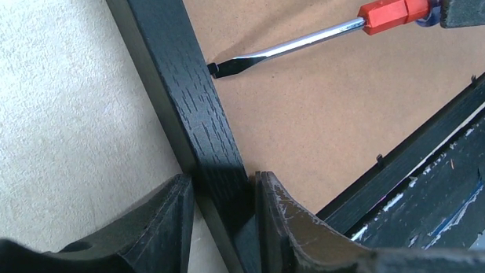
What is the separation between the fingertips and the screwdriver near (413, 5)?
100 mm
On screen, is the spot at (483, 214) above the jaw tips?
no
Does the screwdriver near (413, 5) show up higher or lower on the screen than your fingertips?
higher
